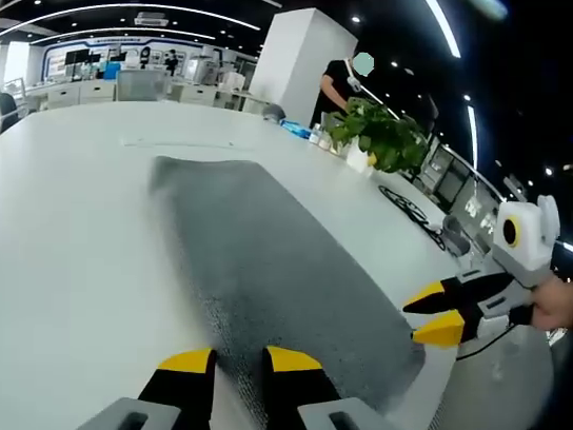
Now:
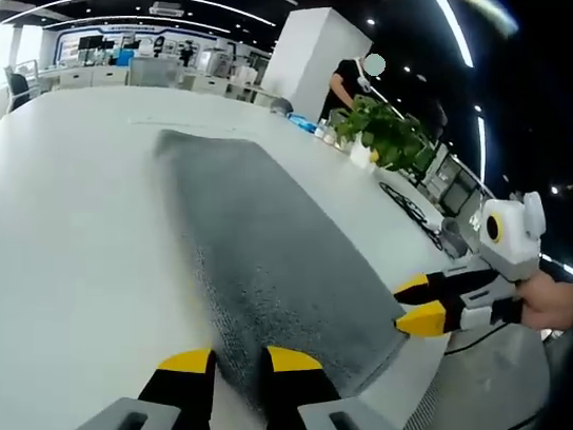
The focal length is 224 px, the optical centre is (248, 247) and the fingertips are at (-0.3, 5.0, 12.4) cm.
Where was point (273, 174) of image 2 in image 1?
[273, 194]
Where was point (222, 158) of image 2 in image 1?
[222, 184]
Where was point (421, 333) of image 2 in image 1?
[437, 344]
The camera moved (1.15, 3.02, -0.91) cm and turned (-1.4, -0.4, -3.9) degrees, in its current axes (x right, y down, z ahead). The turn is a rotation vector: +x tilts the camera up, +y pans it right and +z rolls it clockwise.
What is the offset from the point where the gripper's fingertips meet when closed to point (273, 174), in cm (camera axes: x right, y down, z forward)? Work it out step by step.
Same point in image 1: (273, 194)
Lens distortion: too large to triangulate
Depth ≈ 29.7 cm
Right of the camera ≈ 3.5 cm
Down from the camera ≈ -10.2 cm
From the fingertips = (right, down, depth) - fingertips = (3.5, -10.2, 29.7) - (-0.3, 5.0, 12.4) = (3.8, -15.2, 17.3) cm
Between the fingers? no
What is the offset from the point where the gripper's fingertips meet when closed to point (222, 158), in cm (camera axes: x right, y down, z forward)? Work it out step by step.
Same point in image 1: (222, 184)
Lens distortion: too large to triangulate
Depth ≈ 28.5 cm
Right of the camera ≈ -3.4 cm
Down from the camera ≈ -12.1 cm
From the fingertips = (right, down, depth) - fingertips = (-3.4, -12.1, 28.5) - (-0.3, 5.0, 12.4) = (-3.1, -17.1, 16.1) cm
Between the fingers? no
